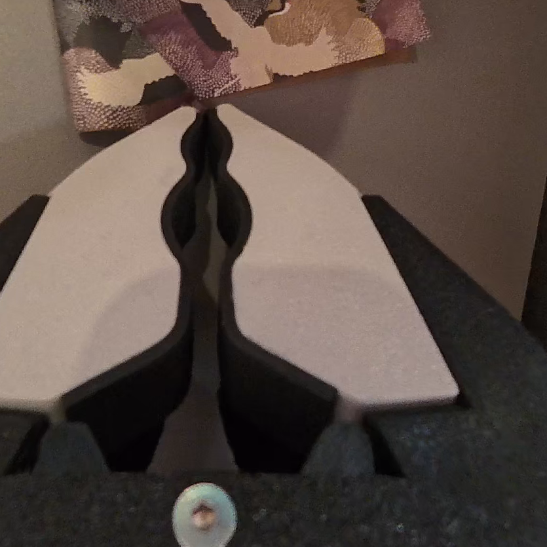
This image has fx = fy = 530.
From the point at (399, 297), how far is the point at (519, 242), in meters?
0.118 meters

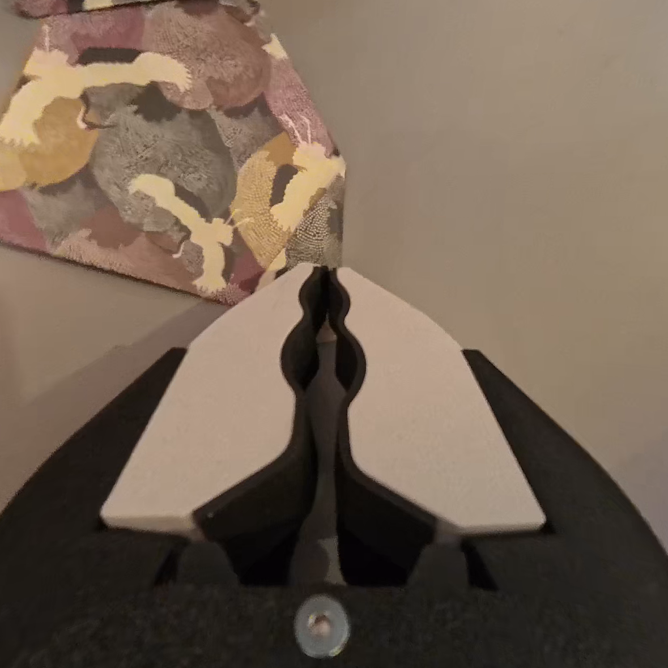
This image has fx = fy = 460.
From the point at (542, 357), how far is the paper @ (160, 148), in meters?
0.146 meters

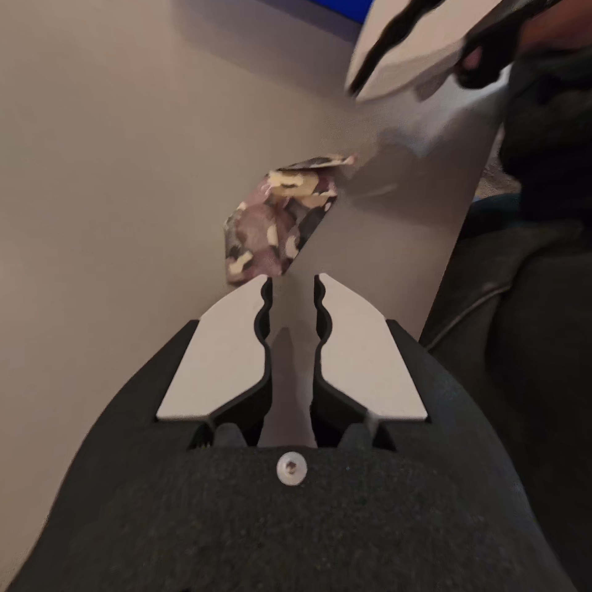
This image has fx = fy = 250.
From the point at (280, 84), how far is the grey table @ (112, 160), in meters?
0.173 meters

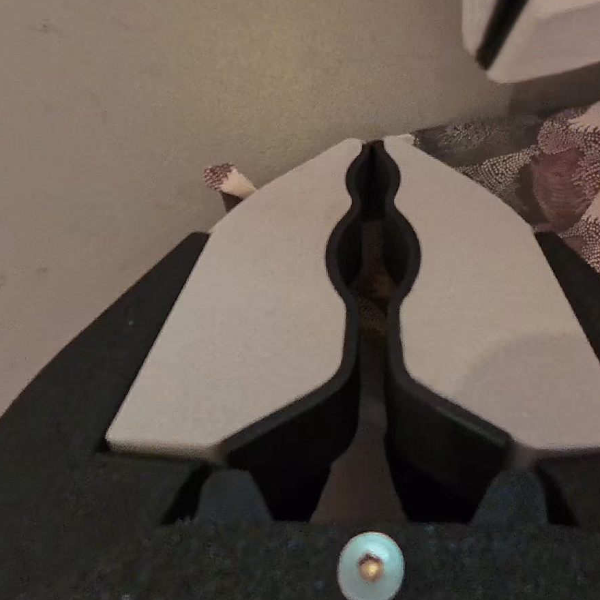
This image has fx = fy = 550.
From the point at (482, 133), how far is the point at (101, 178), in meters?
0.105 meters

